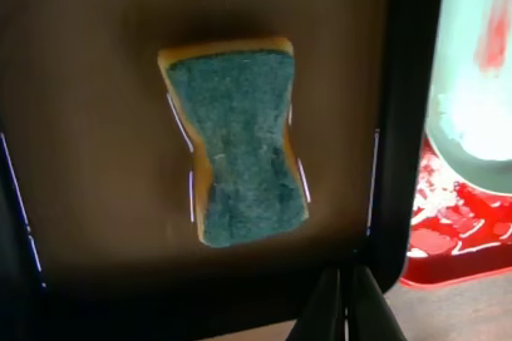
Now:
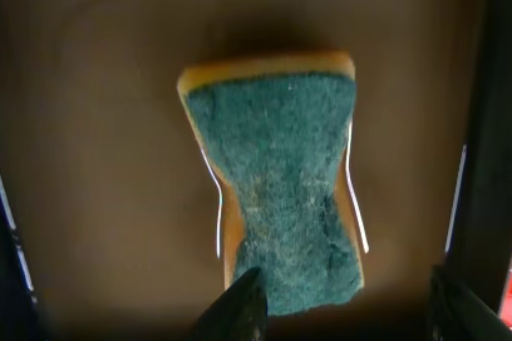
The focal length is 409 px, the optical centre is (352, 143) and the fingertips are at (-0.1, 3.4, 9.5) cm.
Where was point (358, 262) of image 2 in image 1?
[302, 197]
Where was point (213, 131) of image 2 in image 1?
[189, 94]
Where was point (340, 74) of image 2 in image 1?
[282, 51]
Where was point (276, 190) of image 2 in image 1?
[238, 138]
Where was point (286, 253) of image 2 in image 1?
[248, 189]
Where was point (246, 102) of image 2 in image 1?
[213, 72]
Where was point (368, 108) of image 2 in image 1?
[305, 84]
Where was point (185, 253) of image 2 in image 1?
[159, 205]
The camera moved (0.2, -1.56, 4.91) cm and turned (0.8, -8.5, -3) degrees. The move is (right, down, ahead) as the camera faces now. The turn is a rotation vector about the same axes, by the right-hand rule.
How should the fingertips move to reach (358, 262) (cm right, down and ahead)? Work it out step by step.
In image 1: (302, 197)
Lens distortion: small
With the camera's turn undone = (302, 197) rotated by (-0.8, 8.5, 3) degrees = (360, 201)
Shift in y = 201 - 262 = -61 px
Pixels from centre = 201 - 143 = 58 px
Depth = (focal length · move down - pixels from centre · move ahead) / shift = (409 · (-1.56) - 58 · 4.91) / (-61) = (-638.04 - 284.78) / (-61) = -922.82 / (-61) = 15.1 cm
Right of the camera = (x - centre x) · depth / focal length = (358 - 352) · 15.1 / 409 = 0.2 cm
Down from the camera = (y - centre y) · depth / focal length = (262 - 143) · 15.1 / 409 = 4.4 cm
From the fingertips = (right, down, depth) - fingertips = (0.2, 4.4, 15.1) - (-0.1, 3.4, 9.5) = (0.3, 1.0, 5.6) cm
Would closing now pinch that exact spot? no
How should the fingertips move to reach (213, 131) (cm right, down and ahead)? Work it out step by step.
In image 1: (189, 94)
Lens distortion: small
With the camera's turn undone = (189, 94) rotated by (-0.8, 8.5, 3) degrees = (258, 95)
Shift in x = 258 - 213 = 45 px
Pixels from centre = 258 - 352 = -94 px
Depth = (focal length · move right - pixels from centre · move ahead) / shift = (409 · 0.2 - (-94) · 4.91) / 45 = (81.8 - (-461.54)) / 45 = 543.34 / 45 = 12.1 cm
Right of the camera = (x - centre x) · depth / focal length = (213 - 352) · 12.1 / 409 = -4.1 cm
Down from the camera = (y - centre y) · depth / focal length = (131 - 143) · 12.1 / 409 = -0.4 cm
From the fingertips = (right, down, depth) - fingertips = (-4.1, -0.4, 12.1) - (-0.1, 3.4, 9.5) = (-4.0, -3.8, 2.6) cm
Would closing now pinch that exact spot? no
